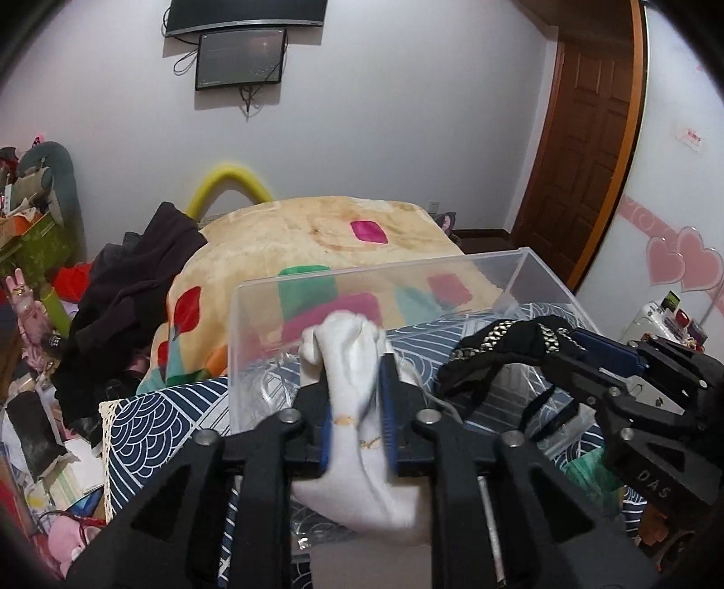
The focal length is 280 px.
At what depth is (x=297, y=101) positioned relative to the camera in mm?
1048

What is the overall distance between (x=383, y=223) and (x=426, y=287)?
21.77 inches

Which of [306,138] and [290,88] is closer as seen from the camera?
[290,88]

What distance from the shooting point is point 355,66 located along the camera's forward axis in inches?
39.94

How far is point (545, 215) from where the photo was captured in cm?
169.3

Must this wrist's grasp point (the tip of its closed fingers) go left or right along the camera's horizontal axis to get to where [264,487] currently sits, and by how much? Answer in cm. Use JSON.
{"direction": "left", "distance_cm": 2.2}

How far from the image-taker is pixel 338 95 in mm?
1097

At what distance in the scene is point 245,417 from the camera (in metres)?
0.114

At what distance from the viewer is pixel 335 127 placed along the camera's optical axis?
3.945ft

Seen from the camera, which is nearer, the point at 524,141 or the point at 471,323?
the point at 471,323

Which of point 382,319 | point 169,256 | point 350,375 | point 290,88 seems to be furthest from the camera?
point 290,88

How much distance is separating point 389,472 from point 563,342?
127mm

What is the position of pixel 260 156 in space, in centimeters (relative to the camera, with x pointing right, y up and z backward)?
(-49.2, 65.9, -116.0)

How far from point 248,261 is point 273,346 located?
0.311 metres

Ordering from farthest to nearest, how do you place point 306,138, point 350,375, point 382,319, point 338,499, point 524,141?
point 524,141 > point 306,138 > point 382,319 > point 350,375 > point 338,499

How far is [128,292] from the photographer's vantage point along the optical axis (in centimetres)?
45.2

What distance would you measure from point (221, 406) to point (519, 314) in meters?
0.273

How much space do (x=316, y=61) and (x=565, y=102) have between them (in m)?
1.691

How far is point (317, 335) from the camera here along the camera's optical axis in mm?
118

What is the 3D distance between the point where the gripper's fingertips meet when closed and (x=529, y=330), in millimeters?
98

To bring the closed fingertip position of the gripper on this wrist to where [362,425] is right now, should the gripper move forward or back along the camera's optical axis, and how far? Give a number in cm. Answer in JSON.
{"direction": "back", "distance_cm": 4.2}

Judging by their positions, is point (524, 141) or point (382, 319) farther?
point (524, 141)

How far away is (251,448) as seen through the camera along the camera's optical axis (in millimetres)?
67

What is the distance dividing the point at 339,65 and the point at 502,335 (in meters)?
1.399

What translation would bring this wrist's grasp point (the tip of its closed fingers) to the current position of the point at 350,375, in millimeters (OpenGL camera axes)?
(-5, 4, 29)

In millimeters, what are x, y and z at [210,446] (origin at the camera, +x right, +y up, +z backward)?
(-42, -42, -60)

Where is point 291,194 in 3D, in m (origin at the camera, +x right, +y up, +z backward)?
(-0.369, 0.514, -1.351)
